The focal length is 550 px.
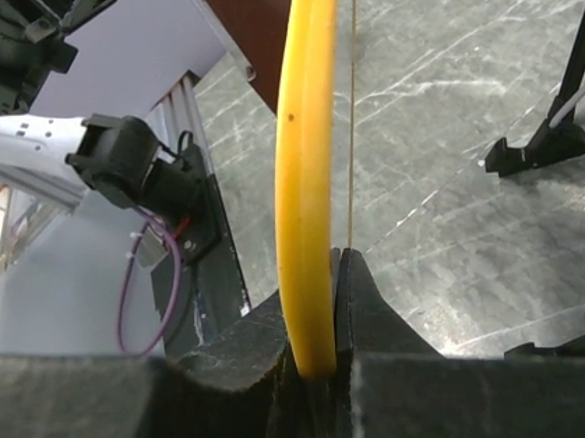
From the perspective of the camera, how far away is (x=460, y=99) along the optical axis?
47.3 centimetres

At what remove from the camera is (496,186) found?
0.41 metres

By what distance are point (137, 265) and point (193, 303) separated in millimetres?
156

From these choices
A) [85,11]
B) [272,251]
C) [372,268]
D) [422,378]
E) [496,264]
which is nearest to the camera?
[422,378]

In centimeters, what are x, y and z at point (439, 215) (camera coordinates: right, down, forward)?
(11.8, -0.3, 43.4)

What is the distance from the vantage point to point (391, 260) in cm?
44.9

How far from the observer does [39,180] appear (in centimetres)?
93.1

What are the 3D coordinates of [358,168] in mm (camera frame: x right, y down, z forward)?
(64, -49, 527)

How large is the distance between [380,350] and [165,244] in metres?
0.64

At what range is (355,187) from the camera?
51.8 cm

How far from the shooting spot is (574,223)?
13.82 inches

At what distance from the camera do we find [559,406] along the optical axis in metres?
0.03

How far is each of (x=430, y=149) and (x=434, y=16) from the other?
0.17m

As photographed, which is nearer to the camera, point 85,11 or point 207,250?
point 85,11

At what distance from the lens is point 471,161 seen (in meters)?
0.43

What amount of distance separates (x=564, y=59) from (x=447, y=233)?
170 mm

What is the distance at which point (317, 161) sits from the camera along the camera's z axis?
7.0cm

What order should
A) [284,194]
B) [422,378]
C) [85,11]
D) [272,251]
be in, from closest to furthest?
1. [422,378]
2. [284,194]
3. [85,11]
4. [272,251]

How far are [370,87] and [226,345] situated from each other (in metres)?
0.52

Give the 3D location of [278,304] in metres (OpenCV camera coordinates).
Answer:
(-0.002, 0.016, 0.103)

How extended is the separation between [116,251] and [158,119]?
23.7 cm

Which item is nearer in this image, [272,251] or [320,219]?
[320,219]

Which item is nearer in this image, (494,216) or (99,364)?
(99,364)
